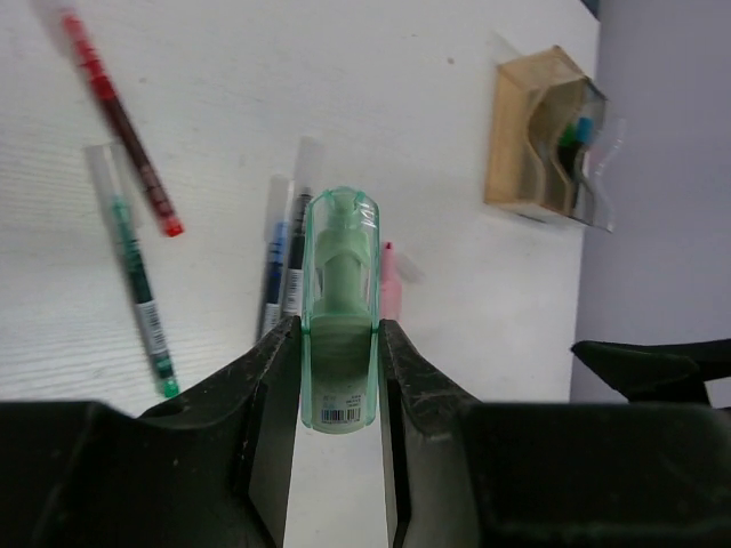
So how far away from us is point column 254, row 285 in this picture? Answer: It's about 11.6 inches away.
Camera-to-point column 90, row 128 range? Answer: Close to 8.7 inches.
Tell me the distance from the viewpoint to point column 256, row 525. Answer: Its depth is about 3.2 inches.
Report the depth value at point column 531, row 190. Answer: Point column 531, row 190 sits about 17.8 inches away.
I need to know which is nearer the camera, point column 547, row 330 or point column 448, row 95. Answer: Point column 448, row 95 is closest.
